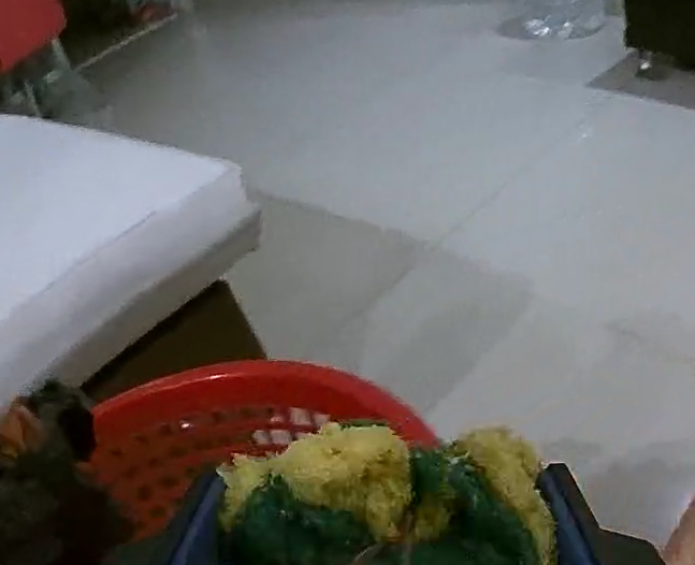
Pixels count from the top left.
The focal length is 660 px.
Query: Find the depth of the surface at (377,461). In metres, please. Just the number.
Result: 0.104
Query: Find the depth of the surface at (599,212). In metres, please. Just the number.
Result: 1.039
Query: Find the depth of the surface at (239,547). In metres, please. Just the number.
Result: 0.105
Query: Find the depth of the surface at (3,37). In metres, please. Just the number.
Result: 1.927
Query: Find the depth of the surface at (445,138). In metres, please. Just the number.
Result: 1.376
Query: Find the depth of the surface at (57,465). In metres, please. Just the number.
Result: 0.182
